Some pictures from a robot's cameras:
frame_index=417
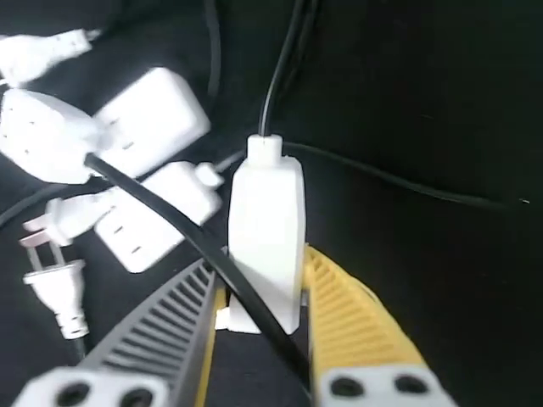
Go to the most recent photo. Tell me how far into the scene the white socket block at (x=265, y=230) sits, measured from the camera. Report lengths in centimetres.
12.5 centimetres

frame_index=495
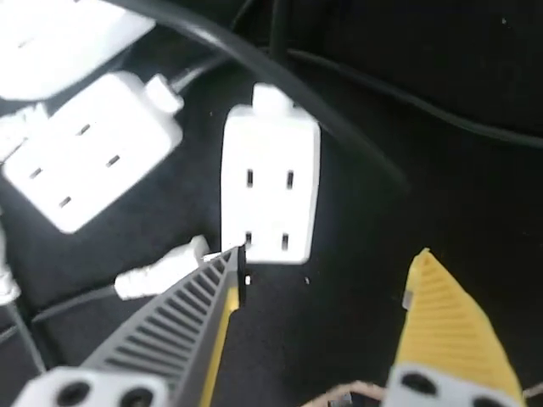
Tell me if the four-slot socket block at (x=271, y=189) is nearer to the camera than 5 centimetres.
No

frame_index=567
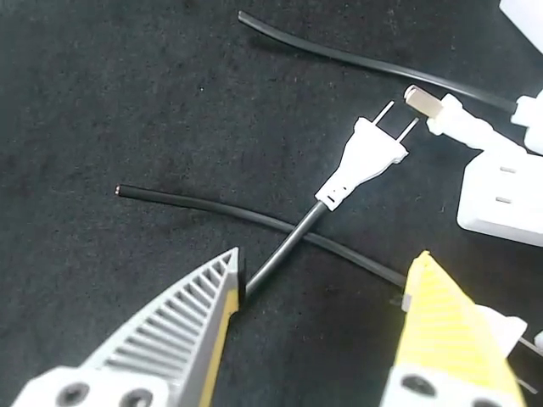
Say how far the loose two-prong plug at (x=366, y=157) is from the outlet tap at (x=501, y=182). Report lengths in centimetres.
4.7 centimetres

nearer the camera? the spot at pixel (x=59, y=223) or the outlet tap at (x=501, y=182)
The outlet tap at (x=501, y=182)

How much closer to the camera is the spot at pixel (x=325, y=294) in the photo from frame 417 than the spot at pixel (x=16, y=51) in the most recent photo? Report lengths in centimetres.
9.3 centimetres

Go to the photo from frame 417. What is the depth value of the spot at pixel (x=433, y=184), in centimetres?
17.4 centimetres

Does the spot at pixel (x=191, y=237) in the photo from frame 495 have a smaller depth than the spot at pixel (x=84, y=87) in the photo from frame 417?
Yes

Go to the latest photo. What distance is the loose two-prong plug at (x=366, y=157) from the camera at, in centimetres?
15.5 centimetres

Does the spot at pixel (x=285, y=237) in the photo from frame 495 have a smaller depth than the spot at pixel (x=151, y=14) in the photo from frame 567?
Yes

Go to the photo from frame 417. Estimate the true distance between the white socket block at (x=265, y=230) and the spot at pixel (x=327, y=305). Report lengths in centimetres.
3.2 centimetres

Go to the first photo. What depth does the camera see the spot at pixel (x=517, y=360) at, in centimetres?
18.3 centimetres

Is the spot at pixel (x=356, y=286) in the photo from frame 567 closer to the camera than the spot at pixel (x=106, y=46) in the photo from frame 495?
No

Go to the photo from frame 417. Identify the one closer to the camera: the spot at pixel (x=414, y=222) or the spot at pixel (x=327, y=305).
The spot at pixel (x=327, y=305)

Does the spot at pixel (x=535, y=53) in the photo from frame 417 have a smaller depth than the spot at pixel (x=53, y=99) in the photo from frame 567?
Yes

